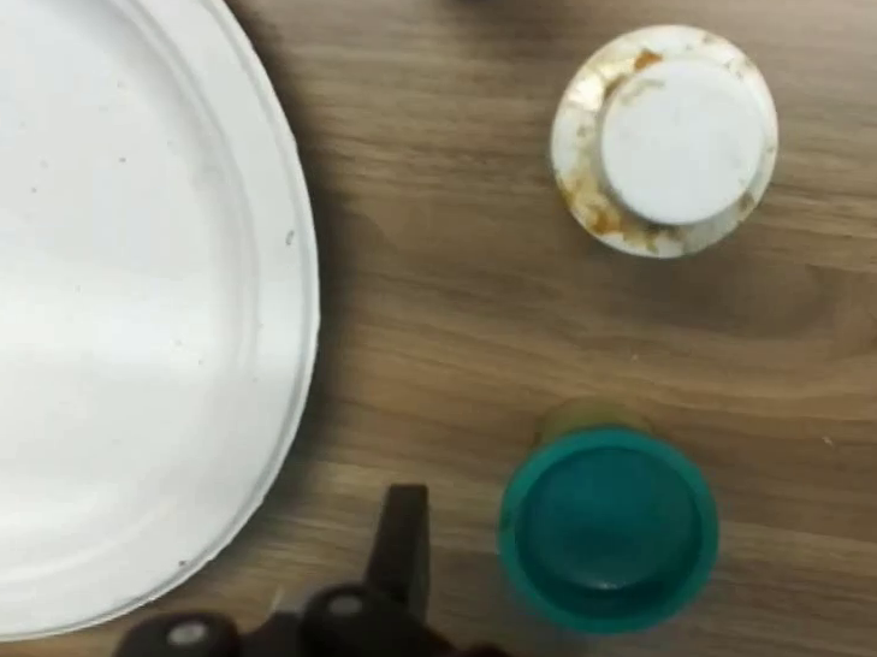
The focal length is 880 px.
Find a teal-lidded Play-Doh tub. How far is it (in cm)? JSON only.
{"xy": [610, 530], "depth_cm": 20.5}
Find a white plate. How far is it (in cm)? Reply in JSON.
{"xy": [29, 319], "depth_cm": 25.1}
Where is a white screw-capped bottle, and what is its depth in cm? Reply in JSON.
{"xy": [683, 138], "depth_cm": 14.1}
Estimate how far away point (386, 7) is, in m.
0.228
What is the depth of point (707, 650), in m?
0.271
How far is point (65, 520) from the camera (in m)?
0.263
